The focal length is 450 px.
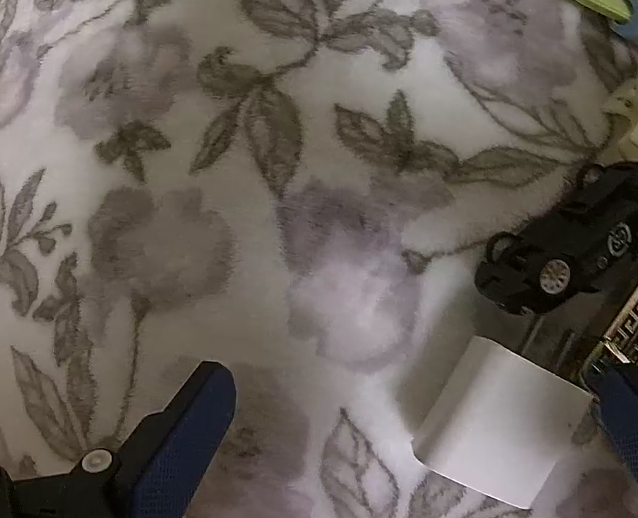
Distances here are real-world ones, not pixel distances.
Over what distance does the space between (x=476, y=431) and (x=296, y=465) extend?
0.065 m

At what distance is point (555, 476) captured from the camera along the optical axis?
132 millimetres

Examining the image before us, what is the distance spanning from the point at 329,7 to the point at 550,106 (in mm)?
96

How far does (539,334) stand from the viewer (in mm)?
138

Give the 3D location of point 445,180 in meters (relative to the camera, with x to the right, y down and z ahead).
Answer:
(0.043, -0.027, 0.148)

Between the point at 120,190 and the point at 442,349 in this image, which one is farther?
the point at 120,190

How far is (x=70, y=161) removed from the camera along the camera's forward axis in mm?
172

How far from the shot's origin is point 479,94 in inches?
5.87

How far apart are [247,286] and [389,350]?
0.053m

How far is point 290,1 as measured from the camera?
0.164m

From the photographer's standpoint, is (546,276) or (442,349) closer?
(546,276)

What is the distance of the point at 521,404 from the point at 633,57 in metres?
0.151

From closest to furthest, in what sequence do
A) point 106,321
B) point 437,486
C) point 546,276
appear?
point 546,276
point 437,486
point 106,321

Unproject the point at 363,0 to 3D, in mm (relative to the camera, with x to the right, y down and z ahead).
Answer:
(14, -104, 160)

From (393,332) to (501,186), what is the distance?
0.063m

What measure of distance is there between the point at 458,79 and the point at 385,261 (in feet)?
0.240

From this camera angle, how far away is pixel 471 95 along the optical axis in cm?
15.0

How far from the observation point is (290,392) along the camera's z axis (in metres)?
0.149

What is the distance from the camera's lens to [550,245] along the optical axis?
0.380ft

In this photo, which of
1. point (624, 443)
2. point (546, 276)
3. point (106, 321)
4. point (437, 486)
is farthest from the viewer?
point (106, 321)

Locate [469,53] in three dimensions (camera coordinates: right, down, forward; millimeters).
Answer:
(55, -79, 151)

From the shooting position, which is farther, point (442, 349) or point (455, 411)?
point (442, 349)

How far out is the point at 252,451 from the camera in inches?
5.84
